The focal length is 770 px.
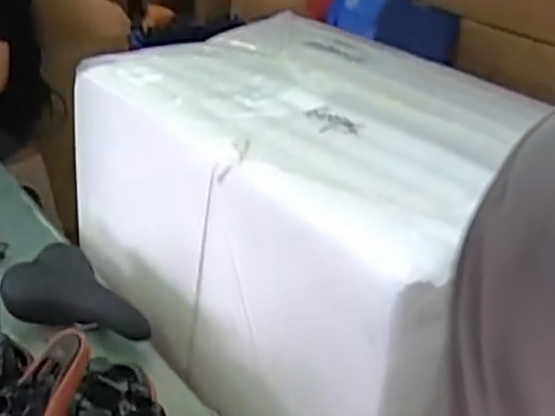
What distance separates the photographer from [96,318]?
48.20 inches

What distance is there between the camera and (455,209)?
1.170m

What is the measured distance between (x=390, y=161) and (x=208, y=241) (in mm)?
291

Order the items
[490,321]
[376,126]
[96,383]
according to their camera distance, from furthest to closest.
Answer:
[376,126] → [96,383] → [490,321]

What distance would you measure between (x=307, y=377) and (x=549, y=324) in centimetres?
92.1

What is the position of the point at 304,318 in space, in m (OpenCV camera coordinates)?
(0.041, 0.169, 1.180)

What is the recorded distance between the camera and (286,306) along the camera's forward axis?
116.9 centimetres

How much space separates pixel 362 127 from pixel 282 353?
1.197ft

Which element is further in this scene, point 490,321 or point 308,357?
point 308,357

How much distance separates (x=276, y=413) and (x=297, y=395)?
4.2 cm

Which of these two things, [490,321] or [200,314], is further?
[200,314]

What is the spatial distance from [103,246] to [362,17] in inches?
55.53

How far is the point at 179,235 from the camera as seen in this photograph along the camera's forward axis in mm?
1533

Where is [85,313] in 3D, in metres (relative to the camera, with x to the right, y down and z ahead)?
(-0.305, 0.168, 1.217)

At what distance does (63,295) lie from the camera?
1224 millimetres

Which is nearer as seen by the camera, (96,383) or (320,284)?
(96,383)

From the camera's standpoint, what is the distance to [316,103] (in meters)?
1.163

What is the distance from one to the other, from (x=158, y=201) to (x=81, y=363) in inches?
21.42

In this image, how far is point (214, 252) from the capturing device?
1.126 meters

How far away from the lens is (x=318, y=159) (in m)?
1.119

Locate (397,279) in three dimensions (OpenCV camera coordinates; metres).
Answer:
(0.181, 0.109, 1.176)

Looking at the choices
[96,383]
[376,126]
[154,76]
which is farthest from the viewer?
[154,76]

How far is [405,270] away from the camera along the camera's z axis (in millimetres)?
1179
